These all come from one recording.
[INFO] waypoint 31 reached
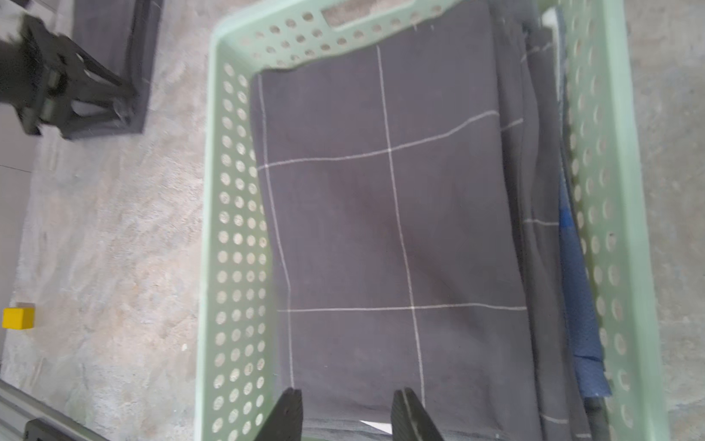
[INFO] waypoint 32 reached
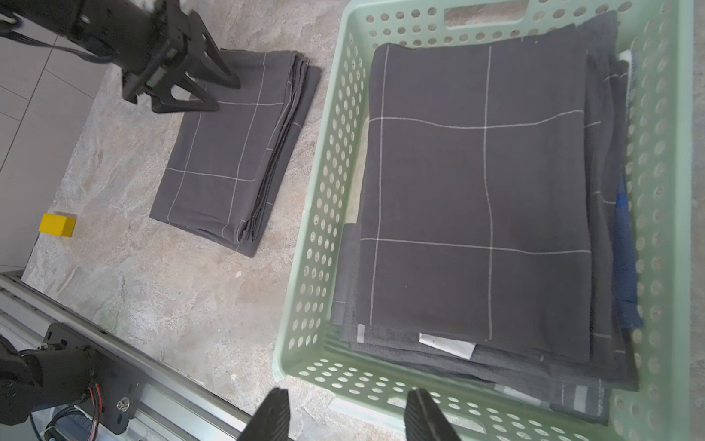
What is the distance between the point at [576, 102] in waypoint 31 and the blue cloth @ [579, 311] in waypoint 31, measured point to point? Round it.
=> Roughly 0.11 m
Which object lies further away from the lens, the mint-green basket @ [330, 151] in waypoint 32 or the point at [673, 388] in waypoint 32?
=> The mint-green basket @ [330, 151] in waypoint 32
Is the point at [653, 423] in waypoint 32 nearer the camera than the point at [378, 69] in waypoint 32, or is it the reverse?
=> The point at [653, 423] in waypoint 32
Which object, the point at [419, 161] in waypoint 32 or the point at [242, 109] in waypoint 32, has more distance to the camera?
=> The point at [242, 109] in waypoint 32
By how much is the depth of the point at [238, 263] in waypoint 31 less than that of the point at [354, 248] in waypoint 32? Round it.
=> 0.07 m
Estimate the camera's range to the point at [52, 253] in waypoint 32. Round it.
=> Roughly 0.47 m
